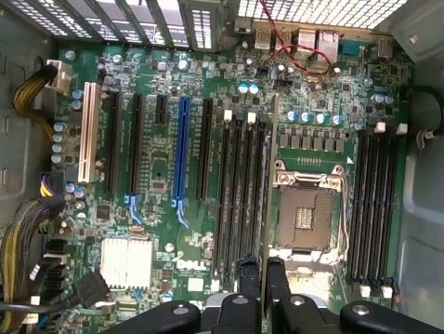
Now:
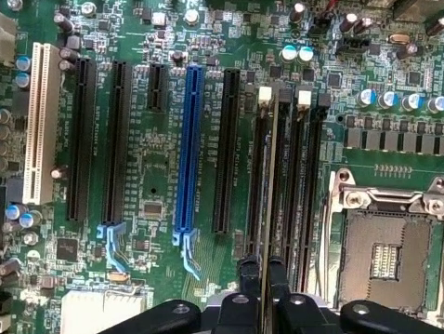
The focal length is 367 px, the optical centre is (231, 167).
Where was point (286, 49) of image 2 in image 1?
[241, 86]
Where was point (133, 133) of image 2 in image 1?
[146, 138]
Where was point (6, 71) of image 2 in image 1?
[64, 98]
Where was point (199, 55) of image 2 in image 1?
[187, 88]
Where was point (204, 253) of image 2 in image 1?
[191, 213]
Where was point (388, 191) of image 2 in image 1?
[306, 174]
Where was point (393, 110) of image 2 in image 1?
[308, 123]
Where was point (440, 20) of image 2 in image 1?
[335, 69]
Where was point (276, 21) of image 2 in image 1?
[236, 68]
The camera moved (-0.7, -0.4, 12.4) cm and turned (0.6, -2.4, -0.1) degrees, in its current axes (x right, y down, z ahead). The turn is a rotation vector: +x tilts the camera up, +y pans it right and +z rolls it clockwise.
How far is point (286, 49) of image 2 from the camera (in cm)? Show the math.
Match in image 1: (241, 86)
Lens distortion: small
Without the rotation = (241, 86) rotated by (-0.6, 2.4, 0.1) degrees = (257, 90)
Parallax in y = 90 - 49 = 41 px
Pixels from centre = 90 - 167 = -77 px
Depth = (focal length * move down - pixels from centre * move ahead) / parallax = (367 * (-0.4) - (-77) * 12.4) / 41 = (-146.8 - (-954.8)) / 41 = 808 / 41 = 19.7 cm
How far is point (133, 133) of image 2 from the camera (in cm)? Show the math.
Match in image 1: (146, 138)
Lens distortion: small
Without the rotation = (146, 138) rotated by (-0.6, 2.4, 0.1) degrees = (162, 142)
Parallax in x = 162 - 133 = 29 px
Pixels from centre = 162 - 231 = -69 px
Depth = (focal length * move right - pixels from centre * move ahead) / parallax = (367 * (-0.7) - (-69) * 12.4) / 29 = (-256.9 - (-855.6)) / 29 = 598.7 / 29 = 20.6 cm
